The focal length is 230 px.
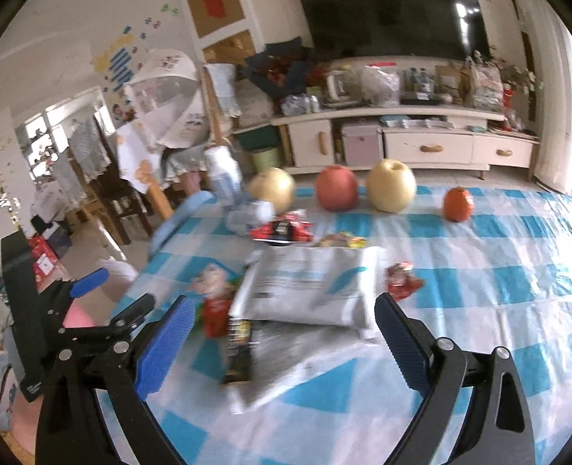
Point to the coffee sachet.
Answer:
(239, 349)

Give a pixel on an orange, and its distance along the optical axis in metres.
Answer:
(457, 204), 0.265 metres

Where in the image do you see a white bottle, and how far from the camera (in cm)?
[224, 172], 37.5 cm

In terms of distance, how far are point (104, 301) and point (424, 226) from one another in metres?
1.56

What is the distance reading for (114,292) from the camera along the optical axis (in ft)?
1.32

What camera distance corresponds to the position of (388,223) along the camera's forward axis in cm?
31.8

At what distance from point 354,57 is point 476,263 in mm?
1438

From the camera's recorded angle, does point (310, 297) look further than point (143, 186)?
No

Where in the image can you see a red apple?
(335,189)

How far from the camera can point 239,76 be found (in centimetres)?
130.2

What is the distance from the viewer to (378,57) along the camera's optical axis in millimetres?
1047

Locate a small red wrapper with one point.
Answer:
(399, 281)

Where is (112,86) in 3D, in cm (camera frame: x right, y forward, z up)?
(-189.7, 160.9, 159.4)

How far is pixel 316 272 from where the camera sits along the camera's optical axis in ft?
0.72

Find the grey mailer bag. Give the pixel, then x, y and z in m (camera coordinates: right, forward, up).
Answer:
[311, 285], at (0.023, 0.211, -0.049)

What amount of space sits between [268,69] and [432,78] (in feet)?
3.38

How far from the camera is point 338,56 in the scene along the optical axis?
1109 mm

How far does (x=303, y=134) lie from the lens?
4.156ft

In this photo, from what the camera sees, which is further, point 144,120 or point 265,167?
point 265,167

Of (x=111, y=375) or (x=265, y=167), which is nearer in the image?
(x=111, y=375)

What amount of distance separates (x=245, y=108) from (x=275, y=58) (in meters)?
0.40

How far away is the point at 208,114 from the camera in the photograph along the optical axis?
117.5 centimetres

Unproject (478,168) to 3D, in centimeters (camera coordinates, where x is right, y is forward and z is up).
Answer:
(117.0, 100.6, 39.3)
